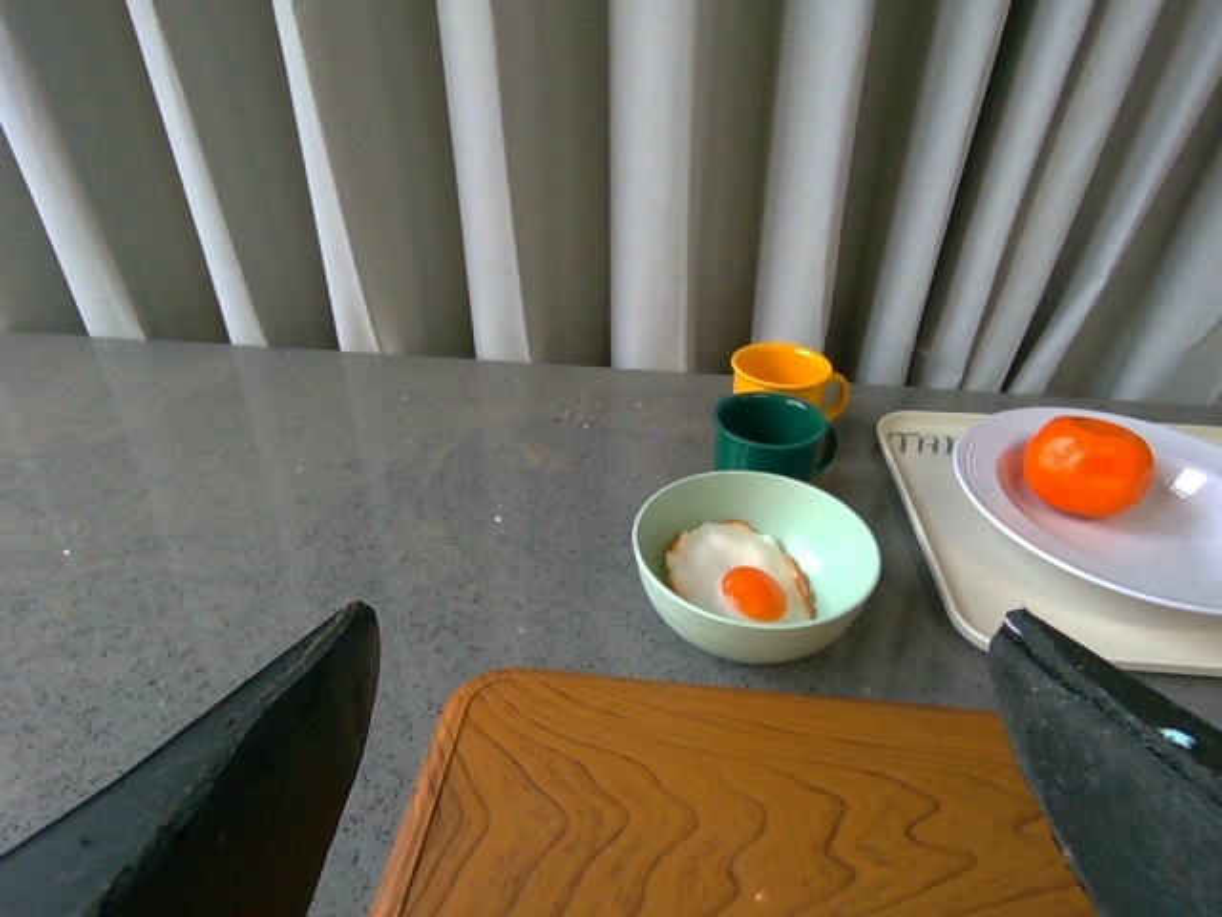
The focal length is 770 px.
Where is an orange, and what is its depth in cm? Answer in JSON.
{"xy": [1089, 467], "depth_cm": 47.6}
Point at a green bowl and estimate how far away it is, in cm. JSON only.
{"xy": [825, 535], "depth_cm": 43.5}
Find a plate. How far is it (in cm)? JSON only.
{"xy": [1156, 553], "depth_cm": 47.9}
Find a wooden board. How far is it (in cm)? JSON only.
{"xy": [579, 793], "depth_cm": 32.1}
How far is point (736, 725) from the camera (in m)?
0.353
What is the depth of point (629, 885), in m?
0.288
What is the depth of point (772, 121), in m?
0.586
